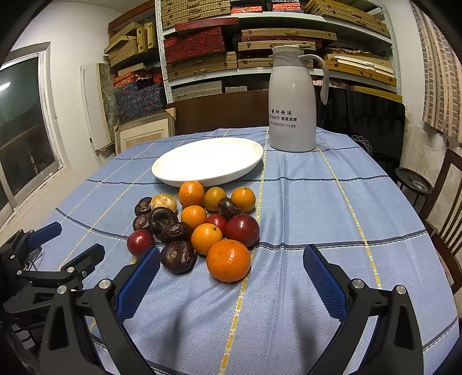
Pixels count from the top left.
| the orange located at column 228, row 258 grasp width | 0.044 metres |
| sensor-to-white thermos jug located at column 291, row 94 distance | 0.371 metres |
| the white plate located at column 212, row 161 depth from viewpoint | 0.429 metres |
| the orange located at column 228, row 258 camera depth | 0.162 metres |
